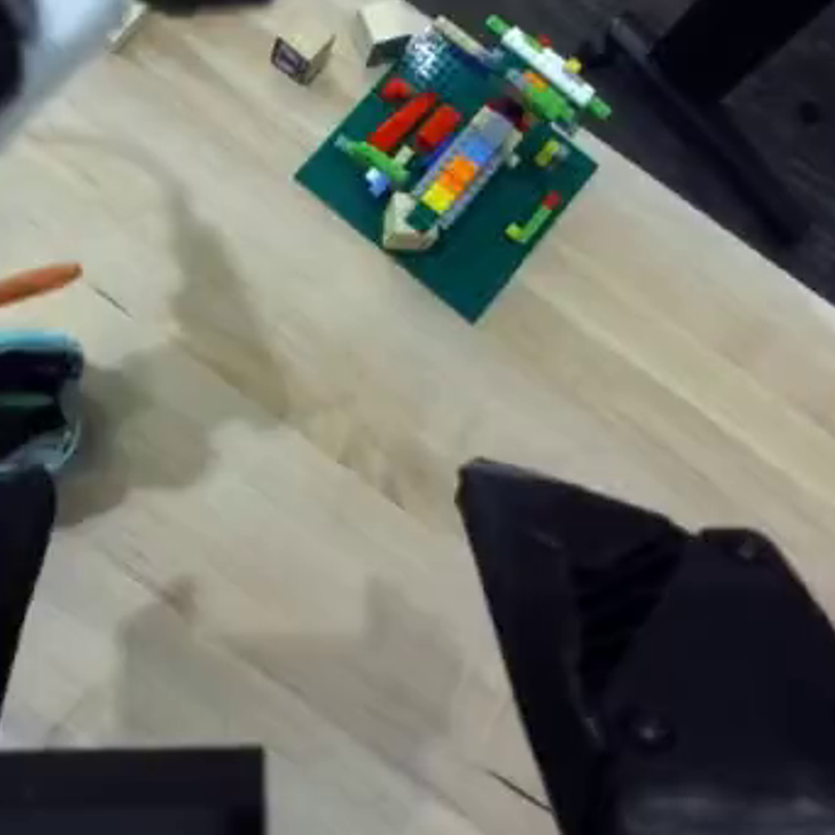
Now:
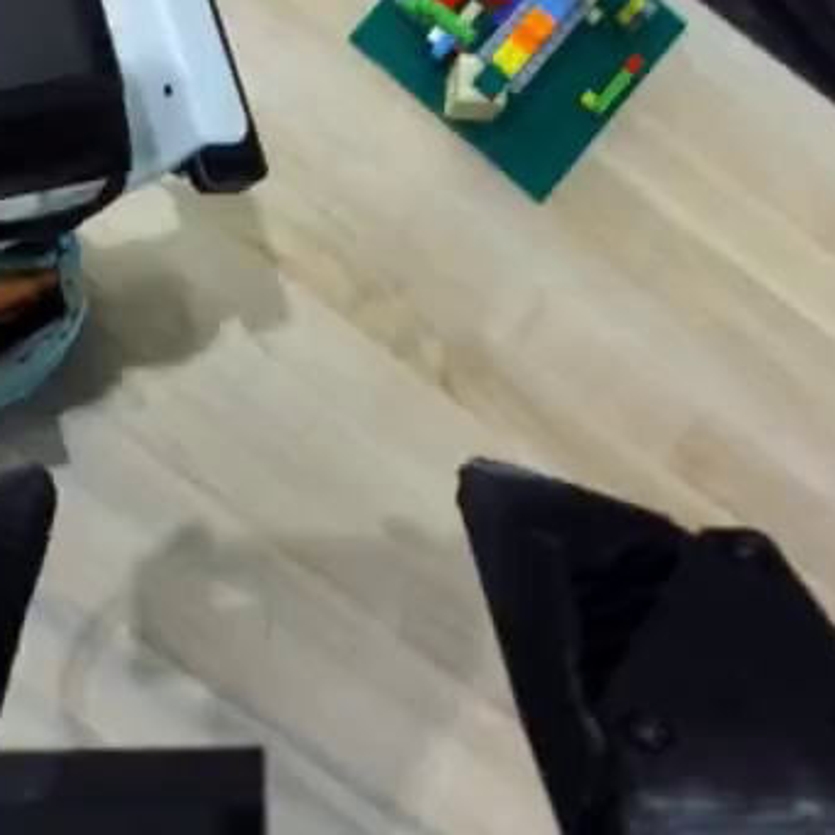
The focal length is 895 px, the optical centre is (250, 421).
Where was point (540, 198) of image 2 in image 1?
[473, 319]
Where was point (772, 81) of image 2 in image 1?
[677, 214]
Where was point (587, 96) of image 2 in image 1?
[511, 228]
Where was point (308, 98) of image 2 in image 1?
[258, 229]
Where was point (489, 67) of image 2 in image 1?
[420, 204]
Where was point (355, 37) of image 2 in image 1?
[300, 176]
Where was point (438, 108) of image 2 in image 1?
[376, 239]
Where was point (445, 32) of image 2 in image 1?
[381, 173]
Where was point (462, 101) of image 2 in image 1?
[398, 233]
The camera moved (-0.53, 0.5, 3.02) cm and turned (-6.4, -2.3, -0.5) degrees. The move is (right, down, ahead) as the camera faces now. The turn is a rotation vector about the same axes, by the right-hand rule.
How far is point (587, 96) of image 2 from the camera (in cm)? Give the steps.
Same point in image 1: (511, 228)
Lens distortion: small
With the camera's turn undone = (511, 228) rotated by (6.4, 2.3, 0.5) degrees = (562, 120)
Disparity in x = 562 − 587 = -25 px
Pixels from centre = 562 − 250 = 312 px
Depth = (focal length × move right − pixels from centre × move ahead) ÷ disparity = (895 × (-0.53) − 312 × 3.02) ÷ (-25) = (-474.35 − 942.24) ÷ (-25) = -1416.59 ÷ (-25) = 56.7 cm
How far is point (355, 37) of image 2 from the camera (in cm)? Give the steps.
Same point in image 1: (300, 176)
Lens distortion: small
With the camera's turn undone = (300, 176) rotated by (6.4, 2.3, 0.5) degrees = (341, 64)
Disparity in y = 64 − 37 = 27 px
Pixels from centre = 64 − 421 = -357 px
Depth = (focal length × move down − pixels from centre × move ahead) ÷ disparity = (895 × 0.5 − (-357) × 3.02) ÷ 27 = (447.5 − (-1078.14)) ÷ 27 = 1525.64 ÷ 27 = 56.5 cm
